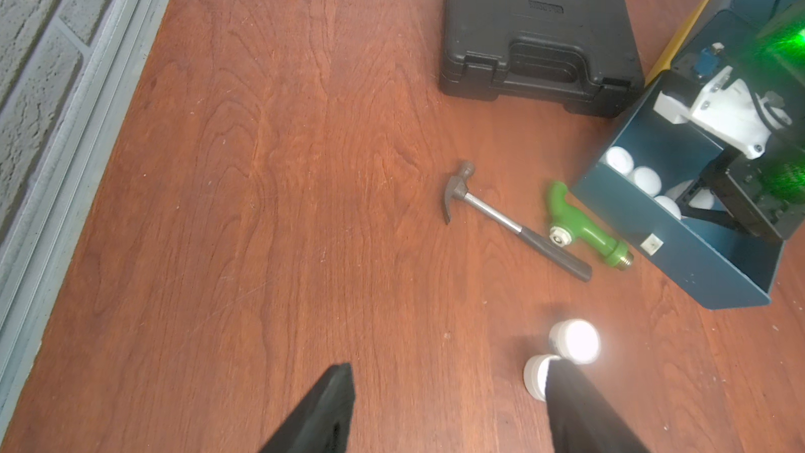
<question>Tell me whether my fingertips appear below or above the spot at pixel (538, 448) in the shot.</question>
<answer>above</answer>
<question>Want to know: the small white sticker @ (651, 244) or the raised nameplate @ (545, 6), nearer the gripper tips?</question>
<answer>small white sticker</answer>
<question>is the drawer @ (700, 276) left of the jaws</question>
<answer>no</answer>
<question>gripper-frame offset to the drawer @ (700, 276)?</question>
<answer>24.2 cm right, 14.2 cm down, 19.4 cm forward</answer>
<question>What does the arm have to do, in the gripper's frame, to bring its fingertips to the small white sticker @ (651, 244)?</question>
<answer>20.0 cm right, 12.2 cm down, 21.6 cm forward</answer>
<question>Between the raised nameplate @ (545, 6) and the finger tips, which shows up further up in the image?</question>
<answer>the raised nameplate @ (545, 6)</answer>
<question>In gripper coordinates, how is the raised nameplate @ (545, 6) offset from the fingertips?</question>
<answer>10.8 cm right, 7.7 cm up, 37.9 cm forward</answer>
